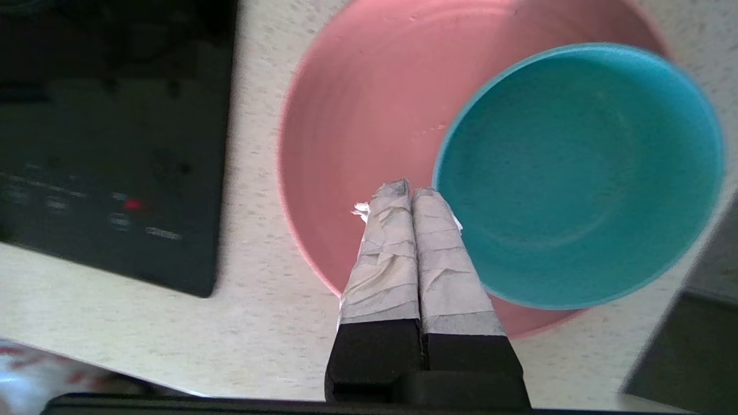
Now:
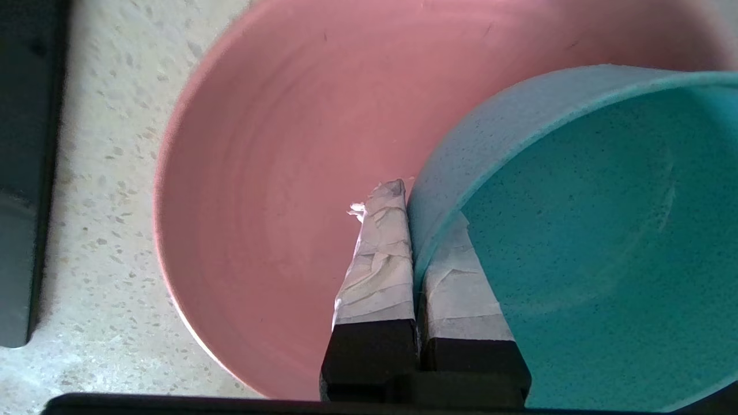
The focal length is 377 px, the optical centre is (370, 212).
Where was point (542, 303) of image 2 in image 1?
[577, 207]
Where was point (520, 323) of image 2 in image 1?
[560, 225]
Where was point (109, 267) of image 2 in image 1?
[255, 231]
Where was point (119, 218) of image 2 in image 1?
[259, 194]
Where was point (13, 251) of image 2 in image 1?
[203, 225]
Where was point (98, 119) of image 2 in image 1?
[245, 128]
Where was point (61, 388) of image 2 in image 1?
[230, 336]
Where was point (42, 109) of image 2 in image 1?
[217, 127]
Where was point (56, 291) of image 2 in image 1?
[226, 255]
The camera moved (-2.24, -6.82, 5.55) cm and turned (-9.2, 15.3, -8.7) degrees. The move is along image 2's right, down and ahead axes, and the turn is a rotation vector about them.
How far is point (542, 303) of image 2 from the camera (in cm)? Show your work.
Match in image 1: (577, 207)
Lens distortion: small
With the camera's turn undone = (577, 207) rotated by (9.2, -15.3, 8.7) degrees = (465, 171)
Shift in y = 171 - 303 = -132 px
Pixels from centre = 171 - 212 = -41 px
Depth = (focal length · move down - pixels from centre · move ahead) / shift = (377 · (-6.82) - (-41) · 5.55) / (-132) = (-2571.14 - (-227.55)) / (-132) = -2343.59 / (-132) = 17.8 cm
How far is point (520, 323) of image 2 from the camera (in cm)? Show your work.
Match in image 1: (560, 225)
Lens distortion: small
With the camera's turn undone = (560, 225) rotated by (9.2, -15.3, 8.7) degrees = (447, 185)
Shift in y = 185 - 323 = -138 px
Pixels from centre = 185 - 212 = -27 px
Depth = (focal length · move down - pixels from centre · move ahead) / shift = (377 · (-6.82) - (-27) · 5.55) / (-138) = (-2571.14 - (-149.85)) / (-138) = -2421.29 / (-138) = 17.5 cm
